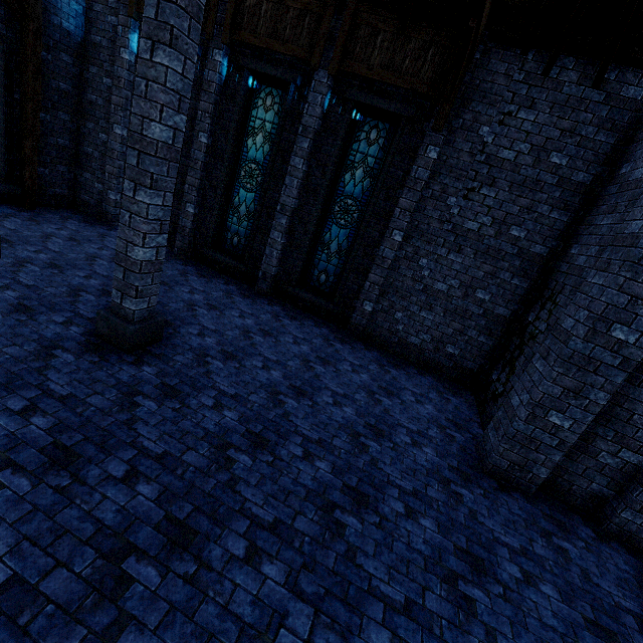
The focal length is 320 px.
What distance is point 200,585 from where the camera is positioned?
273 cm

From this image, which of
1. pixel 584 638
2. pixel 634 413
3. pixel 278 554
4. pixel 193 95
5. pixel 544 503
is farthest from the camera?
pixel 193 95

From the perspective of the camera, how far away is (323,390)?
239 inches

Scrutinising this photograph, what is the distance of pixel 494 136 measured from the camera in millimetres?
6887

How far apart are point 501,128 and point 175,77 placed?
252 inches

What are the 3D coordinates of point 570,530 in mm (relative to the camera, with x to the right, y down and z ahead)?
(3758, 3166, 4859)

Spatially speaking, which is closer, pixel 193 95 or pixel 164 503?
pixel 164 503

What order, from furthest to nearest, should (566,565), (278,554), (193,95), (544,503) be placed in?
(193,95)
(544,503)
(566,565)
(278,554)

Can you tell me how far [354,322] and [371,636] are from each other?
6656mm

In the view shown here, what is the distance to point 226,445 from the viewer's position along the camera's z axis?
4152mm

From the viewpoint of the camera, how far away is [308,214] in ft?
28.8

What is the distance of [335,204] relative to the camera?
8.73m

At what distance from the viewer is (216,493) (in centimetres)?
352

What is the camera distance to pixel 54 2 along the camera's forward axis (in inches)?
333

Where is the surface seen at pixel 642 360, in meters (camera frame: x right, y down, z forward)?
(4.56, 0.55, 4.56)

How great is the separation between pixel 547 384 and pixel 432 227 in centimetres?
439

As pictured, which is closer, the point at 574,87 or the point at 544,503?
the point at 544,503

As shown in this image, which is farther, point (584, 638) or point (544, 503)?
point (544, 503)

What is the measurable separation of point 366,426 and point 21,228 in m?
9.68

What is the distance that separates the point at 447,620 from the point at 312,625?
1388mm

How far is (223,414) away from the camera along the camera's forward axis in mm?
4633

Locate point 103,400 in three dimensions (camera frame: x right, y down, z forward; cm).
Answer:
(-281, 102, 415)

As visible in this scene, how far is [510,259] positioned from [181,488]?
7.74 m
